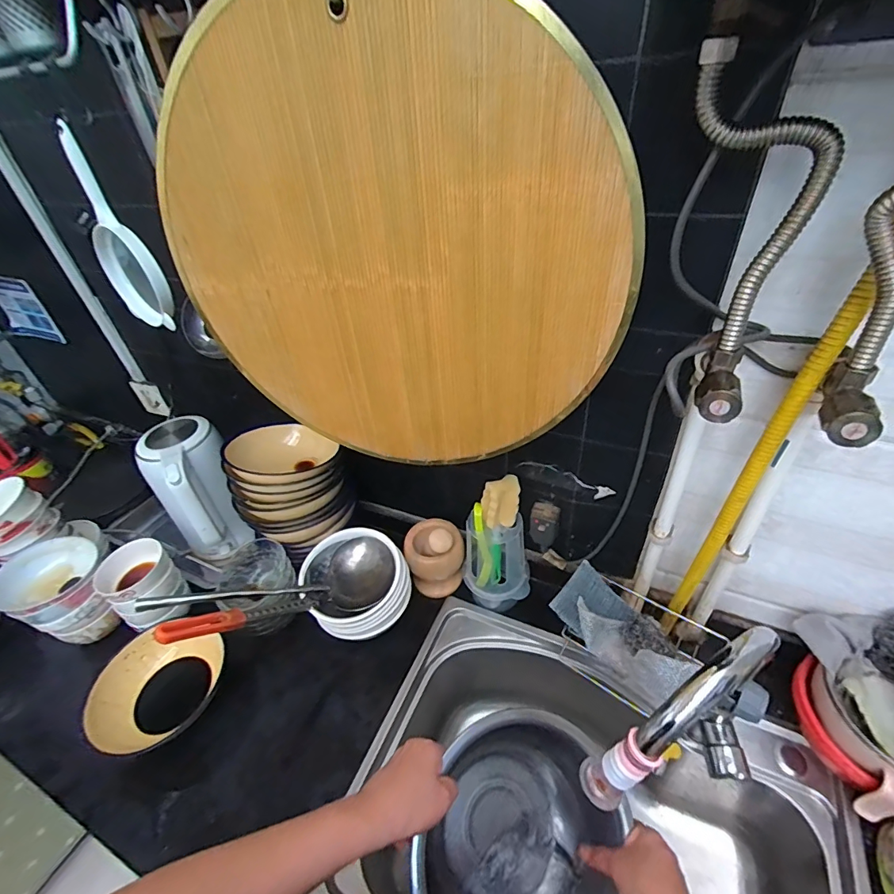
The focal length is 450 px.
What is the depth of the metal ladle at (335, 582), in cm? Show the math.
Opposite edges: (136, 610), (381, 541)
Physical span ≈ 39.0 cm
Span in pixels = √((381 − 136)² + (610 − 541)²) = 255 px
Distance = focal length × physical span / span in pixels = 450 × 39.0 / 255 = 68.8 cm
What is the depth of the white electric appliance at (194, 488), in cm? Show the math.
Opposite edges: (160, 423), (241, 547)
Physical span ≈ 28.3 cm
Span in pixels = √((241 − 160)² + (547 − 423)²) = 148 px
Distance = focal length × physical span / span in pixels = 450 × 28.3 / 148 = 86.0 cm
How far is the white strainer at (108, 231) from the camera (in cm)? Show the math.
Opposite edges: (57, 136), (174, 316)
Physical span ≈ 25.7 cm
Span in pixels = √((174 − 57)² + (316 − 136)²) = 215 px
Distance = focal length × physical span / span in pixels = 450 × 25.7 / 215 = 53.8 cm
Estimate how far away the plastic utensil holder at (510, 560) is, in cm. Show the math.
Opposite edges: (498, 527), (498, 613)
Physical span ≈ 14.1 cm
Span in pixels = 613 − 527 = 86 px
Distance = focal length × physical span / span in pixels = 450 × 14.1 / 86 = 73.8 cm
